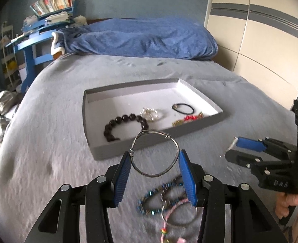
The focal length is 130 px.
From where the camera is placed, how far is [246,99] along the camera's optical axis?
0.446 m

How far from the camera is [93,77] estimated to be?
0.451 metres

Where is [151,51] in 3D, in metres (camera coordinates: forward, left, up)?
(0.875, -0.013, 0.534)

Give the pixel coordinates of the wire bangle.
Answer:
[155, 153]

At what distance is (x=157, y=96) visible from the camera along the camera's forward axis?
1.153 ft

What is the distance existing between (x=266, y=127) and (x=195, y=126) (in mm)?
310

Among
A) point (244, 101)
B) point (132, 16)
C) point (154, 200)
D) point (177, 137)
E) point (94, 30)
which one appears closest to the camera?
point (154, 200)

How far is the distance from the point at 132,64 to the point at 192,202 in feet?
2.068

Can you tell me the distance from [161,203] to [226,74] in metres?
0.874

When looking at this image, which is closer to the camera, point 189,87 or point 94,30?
point 189,87

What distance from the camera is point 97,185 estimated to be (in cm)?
6.8

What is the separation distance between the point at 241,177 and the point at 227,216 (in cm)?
8.3

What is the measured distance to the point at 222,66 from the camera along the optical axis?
146.3 centimetres

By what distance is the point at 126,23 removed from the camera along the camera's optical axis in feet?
2.934

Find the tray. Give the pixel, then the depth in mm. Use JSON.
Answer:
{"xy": [118, 152], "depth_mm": 192}

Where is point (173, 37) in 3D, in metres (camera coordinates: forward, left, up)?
(0.901, -0.199, 0.714)

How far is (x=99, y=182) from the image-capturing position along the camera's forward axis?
0.232 ft

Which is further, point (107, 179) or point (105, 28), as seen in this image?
point (105, 28)

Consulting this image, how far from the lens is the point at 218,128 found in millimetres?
274
